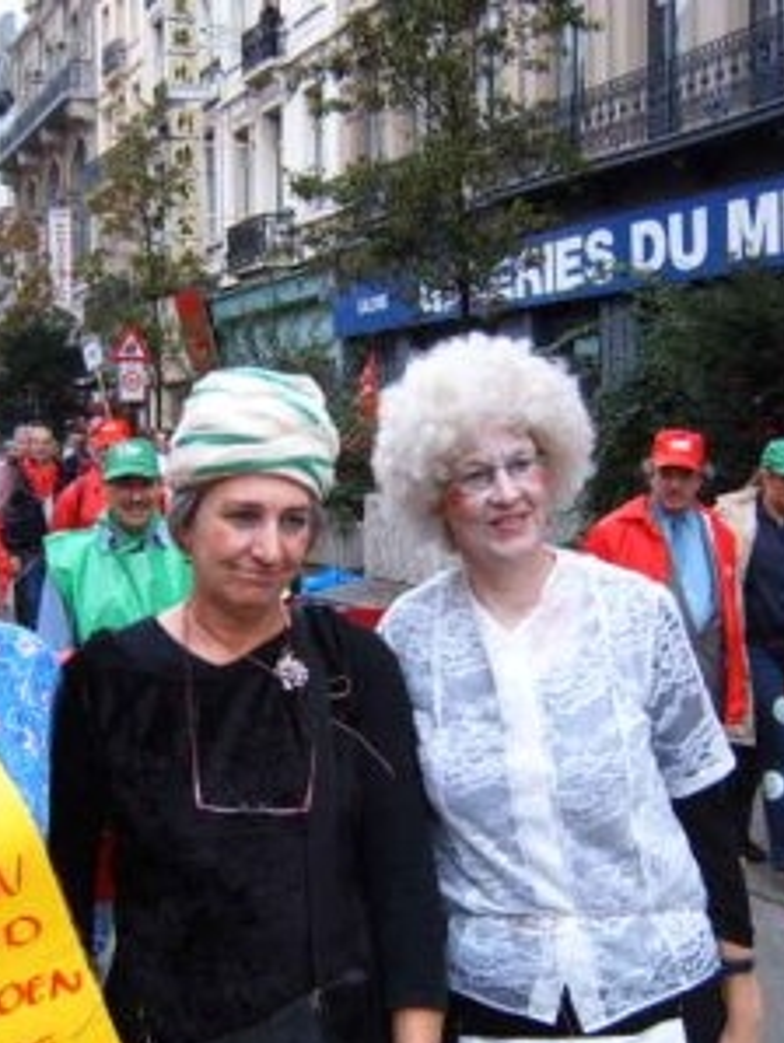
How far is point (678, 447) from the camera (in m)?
5.580
